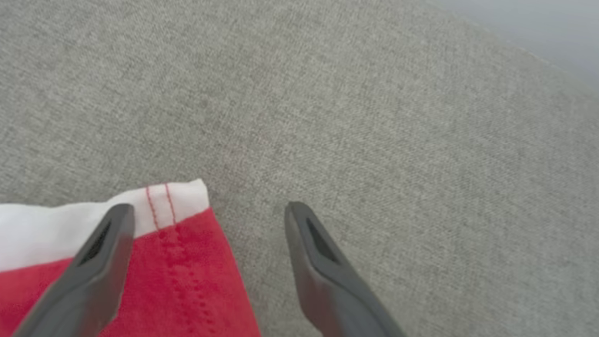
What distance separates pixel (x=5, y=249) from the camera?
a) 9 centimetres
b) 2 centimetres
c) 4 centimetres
a)
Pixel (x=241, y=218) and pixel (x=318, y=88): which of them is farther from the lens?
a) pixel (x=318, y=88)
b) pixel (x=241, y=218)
a)
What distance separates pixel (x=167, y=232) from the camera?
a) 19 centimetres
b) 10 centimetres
b)
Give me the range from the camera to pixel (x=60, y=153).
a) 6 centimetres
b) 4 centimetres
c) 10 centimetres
c)
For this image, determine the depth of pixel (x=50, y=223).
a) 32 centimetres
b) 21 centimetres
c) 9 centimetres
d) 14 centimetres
c)
